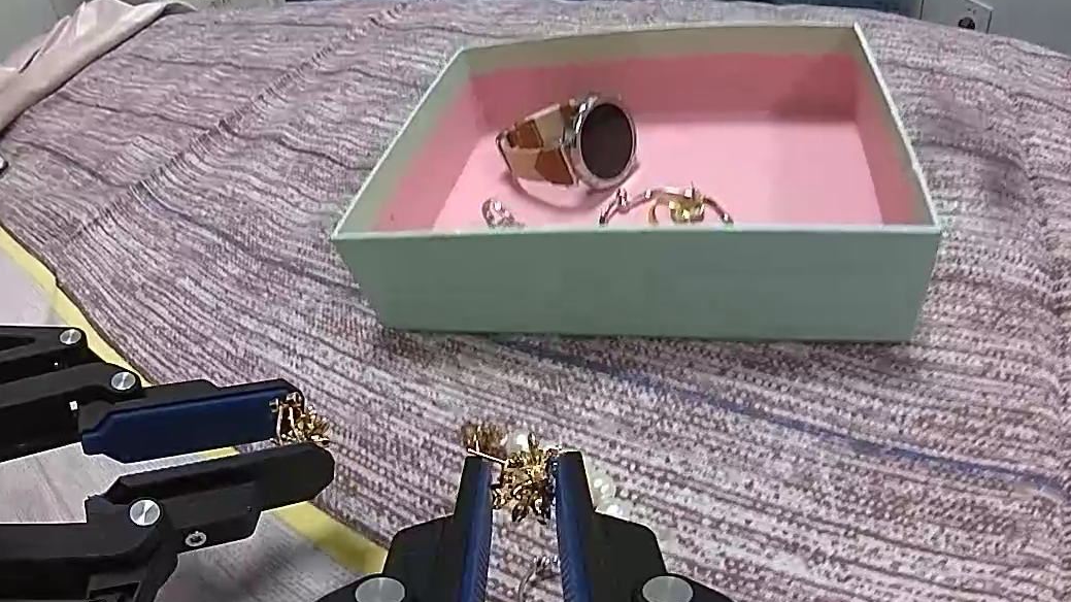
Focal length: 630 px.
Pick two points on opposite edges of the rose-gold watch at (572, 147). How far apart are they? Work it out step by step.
True span ≈ 6.0 cm
Edges: (505, 164), (635, 133)
Apparent span = sqrt((635 - 505)^2 + (164 - 133)^2) = 134 px
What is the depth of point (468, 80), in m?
0.31
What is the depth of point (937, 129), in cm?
24.4
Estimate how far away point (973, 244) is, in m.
0.20
